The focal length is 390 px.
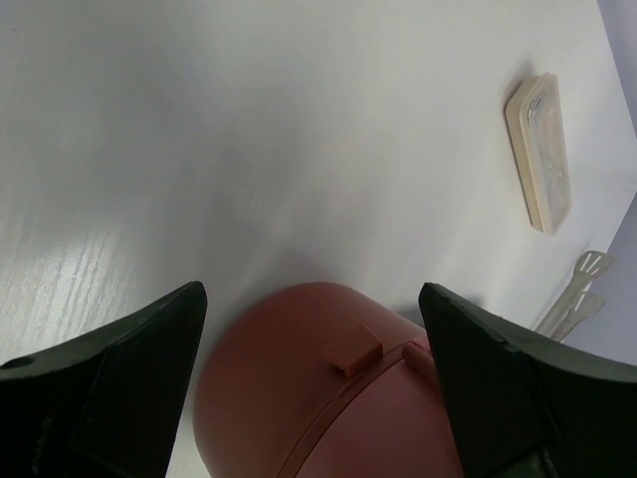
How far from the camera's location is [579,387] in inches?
2.38

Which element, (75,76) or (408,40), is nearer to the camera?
(75,76)

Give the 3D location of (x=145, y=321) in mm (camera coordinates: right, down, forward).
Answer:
(-46, 21, 101)

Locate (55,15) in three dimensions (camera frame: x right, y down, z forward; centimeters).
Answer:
(-9.3, -8.0, 13.5)

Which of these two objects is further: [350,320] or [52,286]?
[350,320]

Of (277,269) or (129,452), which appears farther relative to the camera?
(277,269)

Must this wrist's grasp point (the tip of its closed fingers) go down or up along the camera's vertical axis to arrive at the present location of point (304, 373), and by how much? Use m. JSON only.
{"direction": "down", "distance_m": 0.044}

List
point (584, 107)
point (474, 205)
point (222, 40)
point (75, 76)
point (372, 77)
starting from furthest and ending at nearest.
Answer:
1. point (584, 107)
2. point (474, 205)
3. point (372, 77)
4. point (222, 40)
5. point (75, 76)

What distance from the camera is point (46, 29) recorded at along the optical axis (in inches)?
5.31

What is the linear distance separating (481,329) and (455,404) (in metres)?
0.032

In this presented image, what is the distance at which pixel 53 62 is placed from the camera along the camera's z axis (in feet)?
0.456

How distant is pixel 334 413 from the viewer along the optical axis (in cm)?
16.8

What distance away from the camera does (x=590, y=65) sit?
41.8cm

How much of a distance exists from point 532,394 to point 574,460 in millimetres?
12

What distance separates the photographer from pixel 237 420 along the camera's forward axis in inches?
7.58

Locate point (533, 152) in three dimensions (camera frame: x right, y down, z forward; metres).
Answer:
(0.201, -0.084, 0.361)

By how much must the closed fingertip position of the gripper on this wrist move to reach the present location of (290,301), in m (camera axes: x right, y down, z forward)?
(-0.016, 0.016, 0.085)

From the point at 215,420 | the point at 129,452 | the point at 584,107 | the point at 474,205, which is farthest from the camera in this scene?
the point at 584,107

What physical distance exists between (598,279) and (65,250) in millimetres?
929

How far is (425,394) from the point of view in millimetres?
167

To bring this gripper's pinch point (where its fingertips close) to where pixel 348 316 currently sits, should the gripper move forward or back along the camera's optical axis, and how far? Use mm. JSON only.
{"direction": "forward", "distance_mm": 68}

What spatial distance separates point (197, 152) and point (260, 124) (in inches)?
1.42

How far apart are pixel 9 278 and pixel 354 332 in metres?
0.149

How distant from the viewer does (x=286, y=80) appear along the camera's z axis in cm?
19.9

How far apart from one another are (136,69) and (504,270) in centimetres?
42.7

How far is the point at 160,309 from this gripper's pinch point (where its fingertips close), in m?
0.058

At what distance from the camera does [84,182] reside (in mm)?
157
